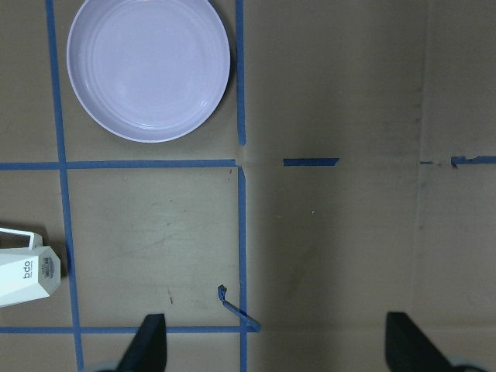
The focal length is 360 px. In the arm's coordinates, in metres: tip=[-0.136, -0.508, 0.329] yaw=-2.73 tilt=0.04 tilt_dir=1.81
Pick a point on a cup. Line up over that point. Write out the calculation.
Cup: at (22, 277)
Going straight down, the gripper lands at: (261, 194)
Gap right in the image ≈ -0.294 m
Gap up in the image ≈ -0.090 m
Image right, in the arm's axes = (cos(yaw), sin(yaw)) = (cos(-2.73), sin(-2.73)) = (-0.916, -0.400)
Image up, in the arm's axes = (-sin(yaw), cos(yaw)) = (0.400, -0.916)
Move = gap right × image right + gap up × image up = -0.294 × (-0.916, -0.400) + (-0.090) × (0.400, -0.916) = (0.233, 0.200) m
Goal = tip + move = (-0.136, -0.508) + (0.233, 0.200) = (0.097, -0.308) m
Distance to move = √(0.233² + 0.200²) = 0.307 m
Lined up before moving (within 0.02 m)? 0.307 ≥ 0.02, so no
